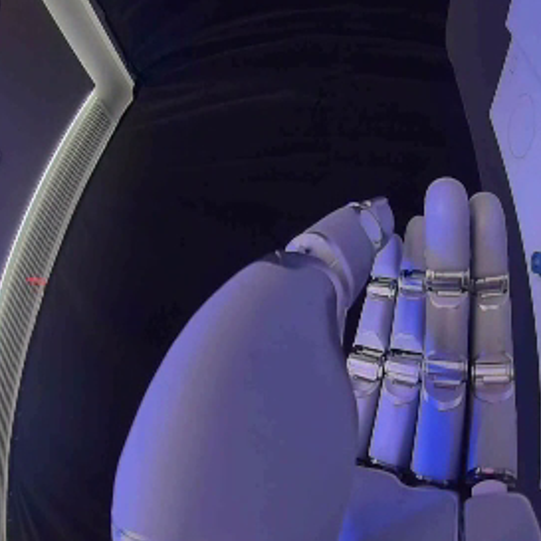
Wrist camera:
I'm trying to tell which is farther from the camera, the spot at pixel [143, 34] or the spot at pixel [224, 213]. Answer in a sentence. That would be the spot at pixel [143, 34].
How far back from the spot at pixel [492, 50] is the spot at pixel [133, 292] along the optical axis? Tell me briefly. About 30.4 inches further away.
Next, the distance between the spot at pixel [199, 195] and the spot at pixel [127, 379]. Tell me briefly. Straight line: 24.5 inches.
